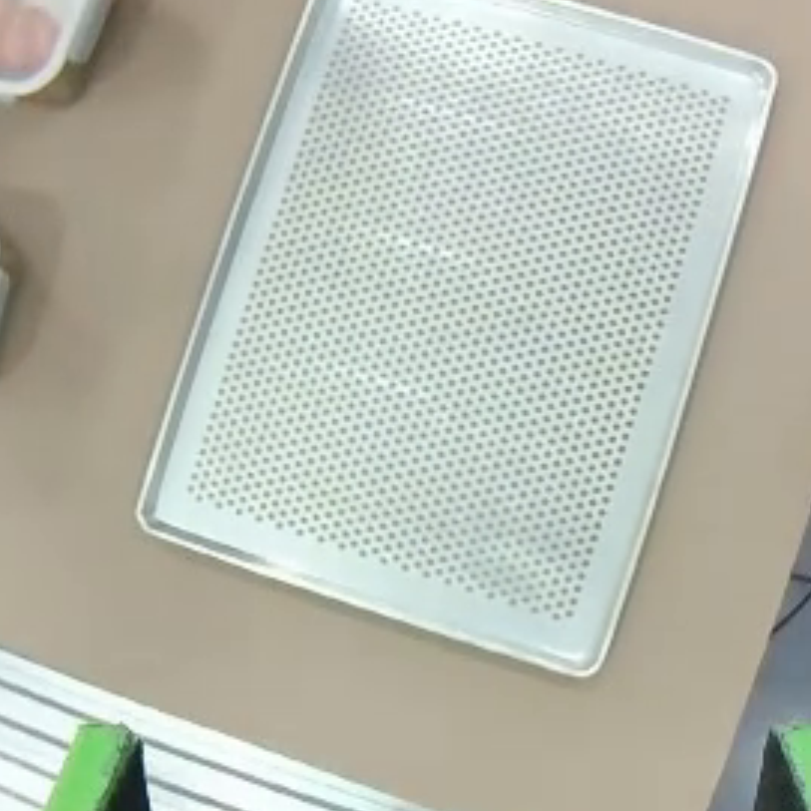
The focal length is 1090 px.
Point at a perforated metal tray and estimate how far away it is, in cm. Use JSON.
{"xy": [462, 300], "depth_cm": 66.9}
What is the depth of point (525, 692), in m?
0.658
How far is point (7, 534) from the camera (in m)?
0.693
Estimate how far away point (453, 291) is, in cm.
66.9
